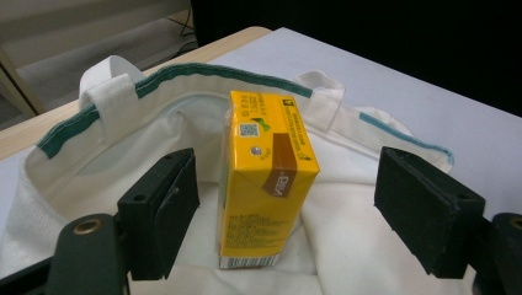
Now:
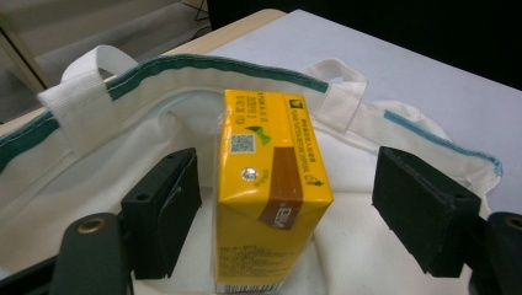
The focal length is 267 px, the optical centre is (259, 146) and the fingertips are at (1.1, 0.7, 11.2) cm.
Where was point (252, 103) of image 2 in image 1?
[254, 101]
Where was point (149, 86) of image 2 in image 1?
[165, 89]
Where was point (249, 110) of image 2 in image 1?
[252, 106]
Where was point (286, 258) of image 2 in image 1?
[282, 227]
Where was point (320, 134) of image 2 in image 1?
[307, 131]
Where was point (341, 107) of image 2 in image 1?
[323, 110]
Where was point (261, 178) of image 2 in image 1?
[265, 154]
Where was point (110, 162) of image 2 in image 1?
[130, 153]
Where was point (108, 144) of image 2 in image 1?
[130, 136]
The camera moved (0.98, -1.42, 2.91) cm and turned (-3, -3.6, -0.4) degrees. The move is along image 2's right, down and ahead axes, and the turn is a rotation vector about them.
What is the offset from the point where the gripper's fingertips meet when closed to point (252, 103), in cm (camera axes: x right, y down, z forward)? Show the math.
Same point in image 1: (254, 101)
Lens distortion: small
Without the rotation = (254, 101) rotated by (3, 3.6, 0.4) degrees = (271, 86)
Disparity in x = 271 - 252 = 19 px
Pixels from centre = 271 - 259 = 12 px
Depth = (focal length · move right - pixels from centre · move ahead) / disparity = (267 · 0.98 - 12 · 2.91) / 19 = (261.66 - 34.92) / 19 = 226.74 / 19 = 11.9 cm
Right of the camera = (x - centre x) · depth / focal length = (252 - 259) · 11.9 / 267 = -0.3 cm
Down from the camera = (y - centre y) · depth / focal length = (103 - 146) · 11.9 / 267 = -1.9 cm
From the fingertips = (right, down, depth) - fingertips = (-0.3, -1.9, 11.9) - (1.1, 0.7, 11.2) = (-1.4, -2.6, 0.7) cm
Would closing now pinch that exact spot? no
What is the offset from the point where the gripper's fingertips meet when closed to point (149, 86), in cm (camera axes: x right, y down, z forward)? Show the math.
Same point in image 1: (165, 89)
Lens distortion: small
Without the rotation = (165, 89) rotated by (3, 3.6, 0.4) degrees = (183, 75)
Disparity in x = 183 - 149 = 34 px
Pixels from centre = 183 - 259 = -76 px
Depth = (focal length · move right - pixels from centre · move ahead) / disparity = (267 · 0.98 - (-76) · 2.91) / 34 = (261.66 - (-221.16)) / 34 = 482.82 / 34 = 14.2 cm
Right of the camera = (x - centre x) · depth / focal length = (149 - 259) · 14.2 / 267 = -5.9 cm
Down from the camera = (y - centre y) · depth / focal length = (86 - 146) · 14.2 / 267 = -3.2 cm
From the fingertips = (right, down, depth) - fingertips = (-5.9, -3.2, 14.2) - (1.1, 0.7, 11.2) = (-7.0, -3.9, 3.0) cm
Would closing now pinch that exact spot? no
